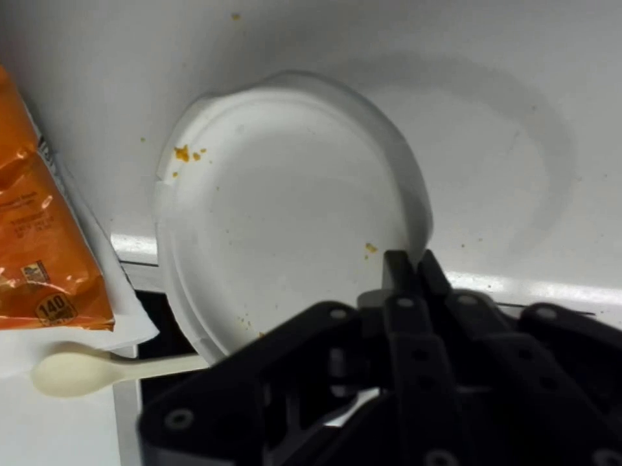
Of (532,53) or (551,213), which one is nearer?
(532,53)

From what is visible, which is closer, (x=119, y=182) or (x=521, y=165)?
(x=521, y=165)

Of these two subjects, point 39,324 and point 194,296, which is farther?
point 39,324

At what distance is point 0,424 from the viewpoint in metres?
0.343

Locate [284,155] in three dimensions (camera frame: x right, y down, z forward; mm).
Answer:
(-11, -31, 190)

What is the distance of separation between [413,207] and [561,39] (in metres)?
0.121

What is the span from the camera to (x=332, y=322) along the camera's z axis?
0.116 metres

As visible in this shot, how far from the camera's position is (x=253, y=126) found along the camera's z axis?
0.188 metres

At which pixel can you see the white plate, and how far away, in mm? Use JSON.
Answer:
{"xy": [291, 195], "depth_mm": 197}

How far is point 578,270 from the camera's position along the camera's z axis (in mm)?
261

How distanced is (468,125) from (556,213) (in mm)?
69

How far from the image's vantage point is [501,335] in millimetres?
104

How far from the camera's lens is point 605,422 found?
0.246ft

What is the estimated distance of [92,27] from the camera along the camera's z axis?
0.230 metres

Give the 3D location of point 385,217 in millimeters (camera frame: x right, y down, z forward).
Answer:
(28, -6, 178)

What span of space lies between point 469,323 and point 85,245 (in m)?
0.225

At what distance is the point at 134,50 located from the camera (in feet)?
0.765
